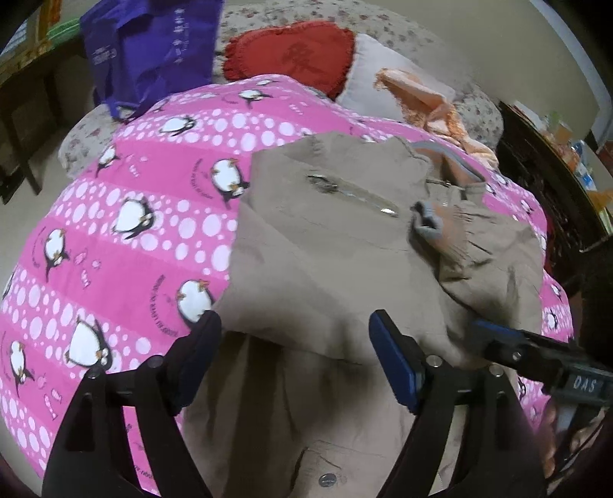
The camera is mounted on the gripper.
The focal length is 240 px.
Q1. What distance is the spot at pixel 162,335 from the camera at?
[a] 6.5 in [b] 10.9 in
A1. a

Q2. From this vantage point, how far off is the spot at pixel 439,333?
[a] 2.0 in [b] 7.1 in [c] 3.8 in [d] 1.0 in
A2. b

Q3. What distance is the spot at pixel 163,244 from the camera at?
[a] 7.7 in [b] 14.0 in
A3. a

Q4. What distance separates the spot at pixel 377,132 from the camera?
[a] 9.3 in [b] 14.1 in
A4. b

